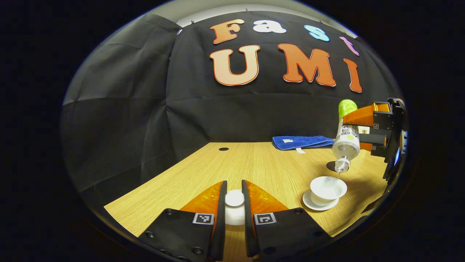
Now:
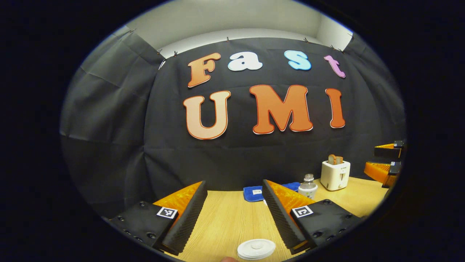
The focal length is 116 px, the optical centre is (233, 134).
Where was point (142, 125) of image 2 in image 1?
[164, 79]
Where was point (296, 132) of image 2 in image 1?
[322, 85]
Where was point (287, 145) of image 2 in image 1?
[314, 97]
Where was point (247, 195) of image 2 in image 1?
[279, 143]
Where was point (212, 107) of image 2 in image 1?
[242, 58]
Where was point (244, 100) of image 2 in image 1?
[273, 53]
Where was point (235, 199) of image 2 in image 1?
[267, 149]
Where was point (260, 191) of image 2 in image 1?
[290, 140]
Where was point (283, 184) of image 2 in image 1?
[310, 136]
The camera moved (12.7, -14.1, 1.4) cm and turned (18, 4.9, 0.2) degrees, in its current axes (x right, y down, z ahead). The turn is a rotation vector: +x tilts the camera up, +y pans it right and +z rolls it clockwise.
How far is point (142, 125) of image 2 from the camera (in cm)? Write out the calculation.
Same point in image 1: (164, 79)
Lens distortion: too large to triangulate
Depth by eye ≈ 62.7 cm
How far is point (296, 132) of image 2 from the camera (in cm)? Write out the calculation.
Same point in image 1: (322, 85)
Lens distortion: too large to triangulate
Depth by eye ≈ 60.6 cm
